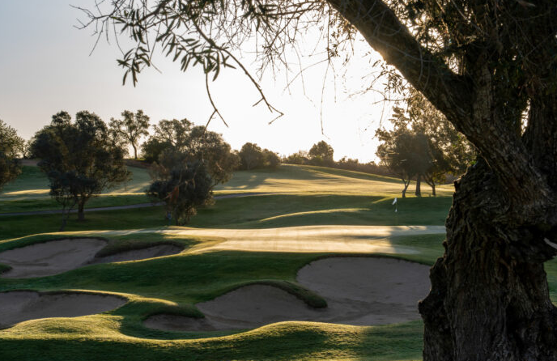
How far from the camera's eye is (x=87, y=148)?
56810 millimetres

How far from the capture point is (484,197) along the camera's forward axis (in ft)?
19.6

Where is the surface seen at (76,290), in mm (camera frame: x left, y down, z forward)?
(7508, 4076, 20535)

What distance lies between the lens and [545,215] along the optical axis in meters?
5.64

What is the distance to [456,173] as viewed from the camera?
841 cm

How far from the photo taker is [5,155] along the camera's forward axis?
2041 inches

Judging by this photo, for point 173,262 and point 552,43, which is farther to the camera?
point 173,262

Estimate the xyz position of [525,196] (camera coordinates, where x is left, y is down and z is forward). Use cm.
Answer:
(-239, 15, 560)

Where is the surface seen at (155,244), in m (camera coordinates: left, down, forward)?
(6.58, 3.42, 29.54)

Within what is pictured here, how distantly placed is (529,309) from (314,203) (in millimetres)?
55169

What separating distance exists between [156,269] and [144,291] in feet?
7.57

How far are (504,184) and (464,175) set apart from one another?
0.89m

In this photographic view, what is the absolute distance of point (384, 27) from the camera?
5.15 m

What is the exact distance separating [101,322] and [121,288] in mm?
5736

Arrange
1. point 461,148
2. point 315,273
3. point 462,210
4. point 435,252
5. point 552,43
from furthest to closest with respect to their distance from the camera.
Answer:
point 435,252 > point 315,273 > point 461,148 > point 462,210 > point 552,43

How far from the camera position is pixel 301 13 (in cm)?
525

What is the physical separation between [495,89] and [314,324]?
1199cm

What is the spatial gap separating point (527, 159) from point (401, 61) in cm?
154

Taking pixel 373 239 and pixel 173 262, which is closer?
pixel 173 262

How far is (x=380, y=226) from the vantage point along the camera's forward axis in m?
44.5

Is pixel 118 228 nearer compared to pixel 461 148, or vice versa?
pixel 461 148

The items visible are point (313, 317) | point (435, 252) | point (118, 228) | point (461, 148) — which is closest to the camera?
point (461, 148)

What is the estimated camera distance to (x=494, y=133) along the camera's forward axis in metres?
5.51
